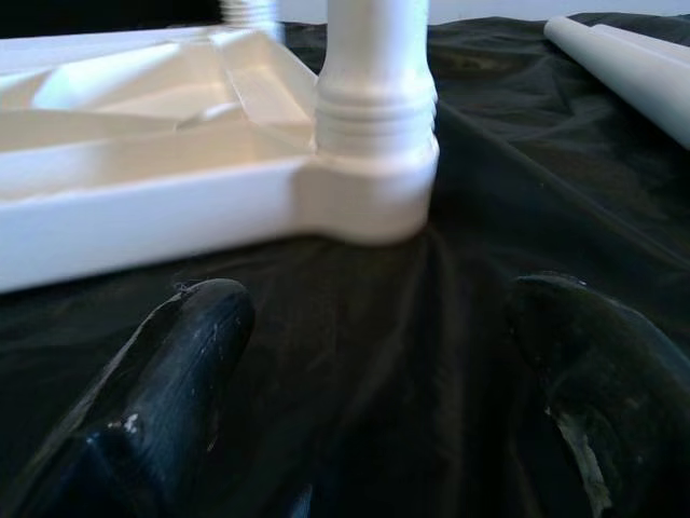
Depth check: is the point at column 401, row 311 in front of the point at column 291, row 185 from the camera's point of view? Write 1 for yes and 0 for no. 1
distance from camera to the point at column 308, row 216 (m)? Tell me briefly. Roughly 0.17 m from the viewpoint.
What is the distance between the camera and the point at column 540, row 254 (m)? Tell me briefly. 0.16 m from the camera.
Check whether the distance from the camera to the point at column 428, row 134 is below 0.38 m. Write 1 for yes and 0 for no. 1
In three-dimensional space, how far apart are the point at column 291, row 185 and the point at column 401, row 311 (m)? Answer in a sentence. My estimate is 0.06 m.
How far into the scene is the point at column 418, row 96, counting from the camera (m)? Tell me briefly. Roughly 0.15 m from the viewpoint.
